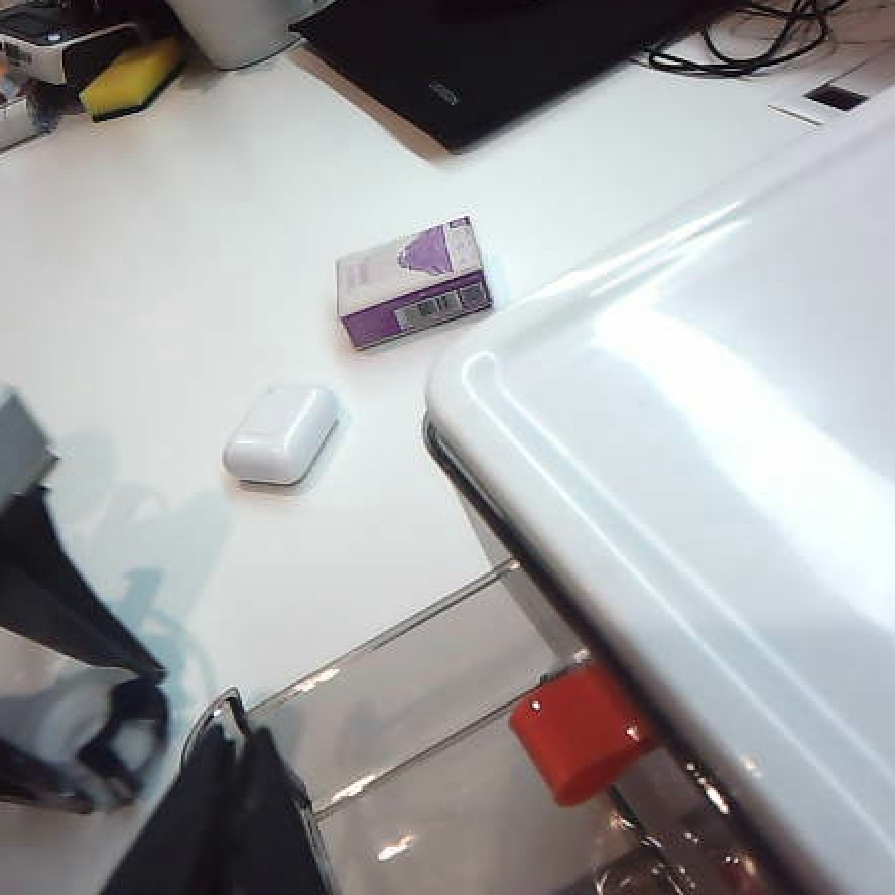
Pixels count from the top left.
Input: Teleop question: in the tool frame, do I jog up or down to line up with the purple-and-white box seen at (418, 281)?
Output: down
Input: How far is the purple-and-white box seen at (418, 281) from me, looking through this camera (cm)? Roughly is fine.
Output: 45
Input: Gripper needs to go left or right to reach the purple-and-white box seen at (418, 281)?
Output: right
